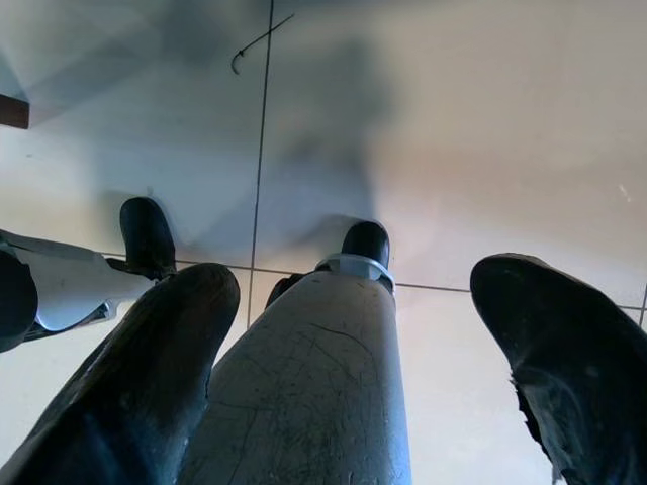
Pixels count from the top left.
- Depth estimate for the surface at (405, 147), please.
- 0.574 m
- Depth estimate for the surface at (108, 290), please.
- 0.447 m
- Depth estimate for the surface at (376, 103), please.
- 0.572 m
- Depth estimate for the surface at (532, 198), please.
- 0.570 m
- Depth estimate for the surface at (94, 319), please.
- 0.469 m
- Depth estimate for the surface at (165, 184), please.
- 0.624 m
